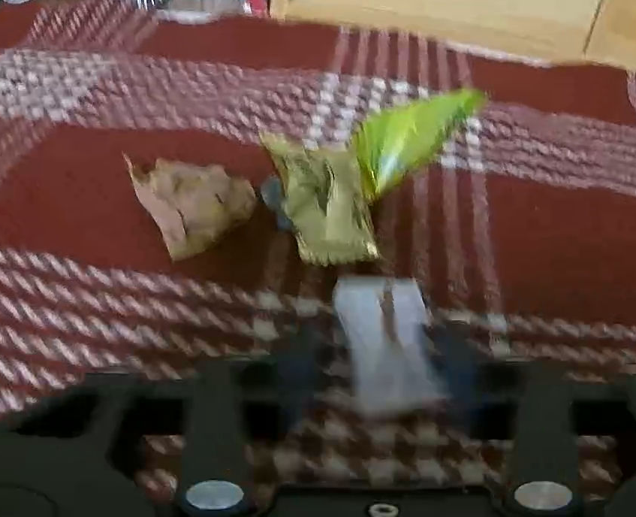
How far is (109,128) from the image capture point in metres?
0.234

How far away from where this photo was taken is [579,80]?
1.033 feet

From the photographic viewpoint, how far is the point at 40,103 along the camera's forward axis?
24.4cm

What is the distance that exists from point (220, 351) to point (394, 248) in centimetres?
7.3

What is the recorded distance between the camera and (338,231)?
0.611 feet

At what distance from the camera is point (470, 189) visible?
0.229 metres

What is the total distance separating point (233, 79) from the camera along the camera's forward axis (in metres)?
0.276

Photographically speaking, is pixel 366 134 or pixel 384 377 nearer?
pixel 384 377

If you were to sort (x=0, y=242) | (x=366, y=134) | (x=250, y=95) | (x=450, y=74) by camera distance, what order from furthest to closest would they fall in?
(x=450, y=74), (x=250, y=95), (x=366, y=134), (x=0, y=242)

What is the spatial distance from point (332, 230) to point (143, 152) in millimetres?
92

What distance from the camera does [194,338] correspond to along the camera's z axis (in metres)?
0.164

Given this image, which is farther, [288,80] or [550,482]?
[288,80]

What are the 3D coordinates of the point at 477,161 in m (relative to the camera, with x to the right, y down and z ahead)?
(0.072, -0.044, 0.244)

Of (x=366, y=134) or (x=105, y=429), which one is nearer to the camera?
(x=105, y=429)

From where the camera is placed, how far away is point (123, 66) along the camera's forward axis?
0.277 metres

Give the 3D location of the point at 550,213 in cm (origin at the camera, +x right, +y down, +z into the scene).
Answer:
(9.8, -1.8, 22.2)

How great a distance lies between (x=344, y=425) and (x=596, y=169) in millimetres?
187

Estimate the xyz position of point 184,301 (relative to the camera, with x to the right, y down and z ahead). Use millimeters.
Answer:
(-42, 14, 173)

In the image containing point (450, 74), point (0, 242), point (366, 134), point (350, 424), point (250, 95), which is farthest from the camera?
point (450, 74)

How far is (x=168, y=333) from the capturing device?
0.539 feet

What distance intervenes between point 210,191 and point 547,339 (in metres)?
0.127

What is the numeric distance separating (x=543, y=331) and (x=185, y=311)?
0.383 ft

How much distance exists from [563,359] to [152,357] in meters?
0.128
